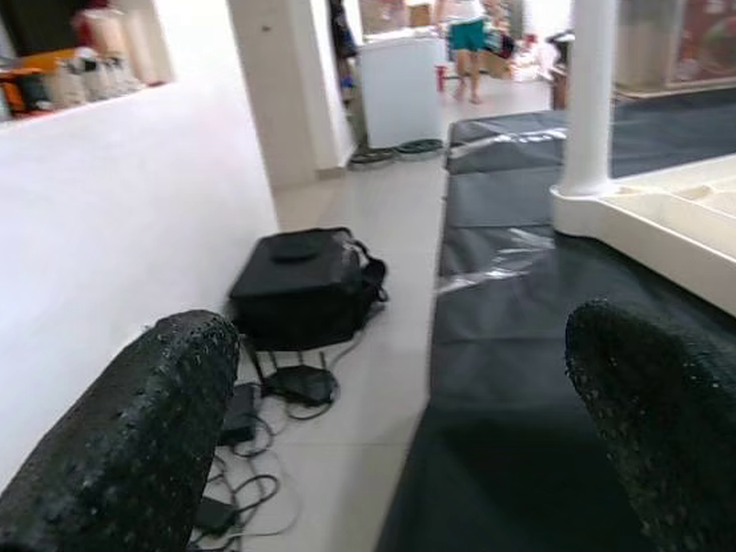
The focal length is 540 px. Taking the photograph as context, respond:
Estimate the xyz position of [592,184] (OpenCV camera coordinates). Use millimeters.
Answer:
(198, -81, 473)

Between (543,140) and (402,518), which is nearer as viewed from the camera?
(402,518)

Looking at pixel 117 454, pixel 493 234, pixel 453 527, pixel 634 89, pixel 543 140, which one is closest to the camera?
pixel 117 454

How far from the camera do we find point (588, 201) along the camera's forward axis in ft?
1.524

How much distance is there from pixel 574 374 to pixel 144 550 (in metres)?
0.075

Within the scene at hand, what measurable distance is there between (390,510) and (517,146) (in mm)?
625

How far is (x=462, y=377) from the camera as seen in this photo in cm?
33.2

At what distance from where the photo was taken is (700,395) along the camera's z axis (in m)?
0.069

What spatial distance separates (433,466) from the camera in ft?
0.976

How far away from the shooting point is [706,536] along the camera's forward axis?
0.215 feet

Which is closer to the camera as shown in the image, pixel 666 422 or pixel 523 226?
pixel 666 422

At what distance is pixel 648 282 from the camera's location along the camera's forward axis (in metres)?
0.397

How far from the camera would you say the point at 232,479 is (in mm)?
1282

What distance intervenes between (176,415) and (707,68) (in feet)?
3.896

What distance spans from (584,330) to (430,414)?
22.8 centimetres

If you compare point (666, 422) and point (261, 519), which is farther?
point (261, 519)

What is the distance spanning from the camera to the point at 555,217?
50.1 centimetres

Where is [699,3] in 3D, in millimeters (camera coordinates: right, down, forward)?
(586, -483, 953)

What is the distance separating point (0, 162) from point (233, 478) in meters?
0.832

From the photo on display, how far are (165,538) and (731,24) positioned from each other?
1.211 metres

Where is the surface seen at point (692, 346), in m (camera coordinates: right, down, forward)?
(0.045, 0.010, 0.074)

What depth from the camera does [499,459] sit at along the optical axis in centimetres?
28.5

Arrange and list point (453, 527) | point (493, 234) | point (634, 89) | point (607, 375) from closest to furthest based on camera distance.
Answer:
1. point (607, 375)
2. point (453, 527)
3. point (493, 234)
4. point (634, 89)
